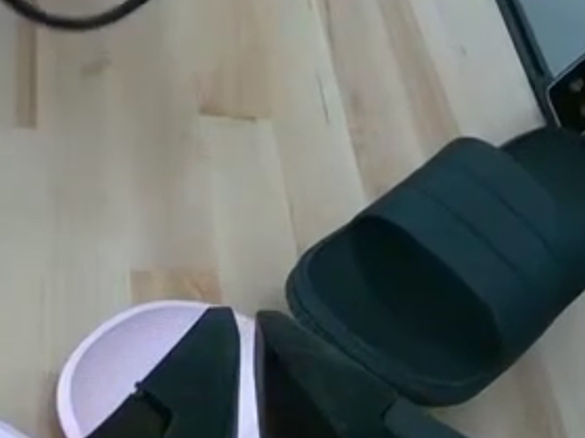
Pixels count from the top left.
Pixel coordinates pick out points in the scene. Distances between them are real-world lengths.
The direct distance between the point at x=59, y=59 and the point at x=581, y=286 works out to 28.8 cm.
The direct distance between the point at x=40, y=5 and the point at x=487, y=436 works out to 33.3 cm.
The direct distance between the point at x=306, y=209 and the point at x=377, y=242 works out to 6.7 cm.
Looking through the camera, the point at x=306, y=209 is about 37.1 cm away.
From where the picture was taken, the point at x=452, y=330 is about 30.3 cm away.
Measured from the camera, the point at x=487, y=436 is 34.6 cm away.
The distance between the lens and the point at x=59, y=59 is 36.1 cm.
